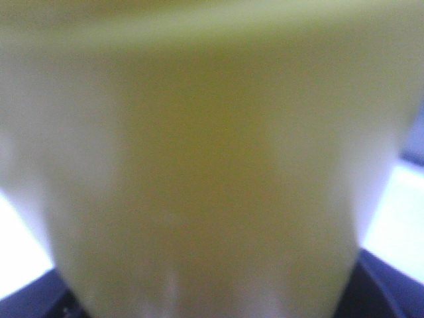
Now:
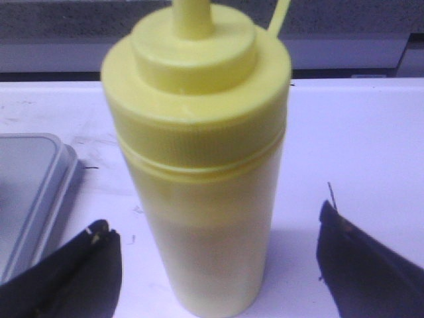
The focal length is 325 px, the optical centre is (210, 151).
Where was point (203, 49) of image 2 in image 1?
out of view
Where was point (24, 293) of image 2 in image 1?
on the gripper
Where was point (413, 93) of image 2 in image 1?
out of view
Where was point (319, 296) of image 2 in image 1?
out of view
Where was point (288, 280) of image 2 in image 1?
out of view
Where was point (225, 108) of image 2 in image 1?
out of view
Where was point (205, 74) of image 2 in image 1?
out of view
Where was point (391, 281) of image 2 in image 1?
on the gripper
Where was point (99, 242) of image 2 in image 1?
on the gripper
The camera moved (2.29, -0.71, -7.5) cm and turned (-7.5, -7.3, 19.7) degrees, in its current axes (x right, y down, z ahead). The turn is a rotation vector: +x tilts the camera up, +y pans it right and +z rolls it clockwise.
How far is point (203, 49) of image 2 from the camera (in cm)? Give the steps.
In image 1: out of view, so can't triangulate
Estimated depth ≈ 9.0 cm
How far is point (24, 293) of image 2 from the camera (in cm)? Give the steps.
In image 1: it moves with the camera, so can't triangulate
Estimated depth ≈ 7.0 cm
